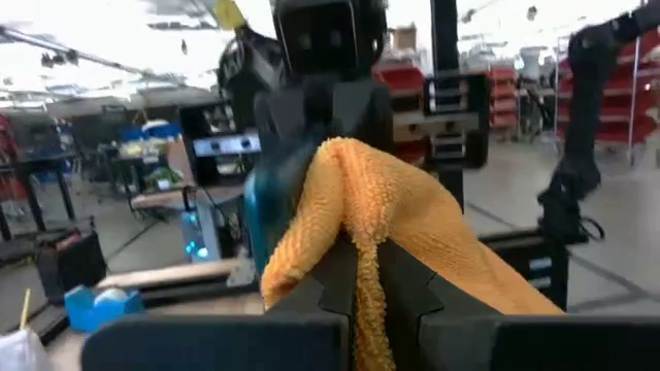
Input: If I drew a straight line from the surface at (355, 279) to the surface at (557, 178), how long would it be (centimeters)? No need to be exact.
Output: Best guess: 75 cm.
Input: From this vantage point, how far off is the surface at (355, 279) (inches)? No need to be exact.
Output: That's 3 in.
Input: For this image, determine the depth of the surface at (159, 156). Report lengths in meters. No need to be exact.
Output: Roughly 3.92 m.
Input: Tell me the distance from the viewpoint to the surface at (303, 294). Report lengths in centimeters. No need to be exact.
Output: Depth: 7 cm.
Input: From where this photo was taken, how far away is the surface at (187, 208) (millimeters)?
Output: 2159 mm or so.
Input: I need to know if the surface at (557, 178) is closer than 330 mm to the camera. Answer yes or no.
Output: No
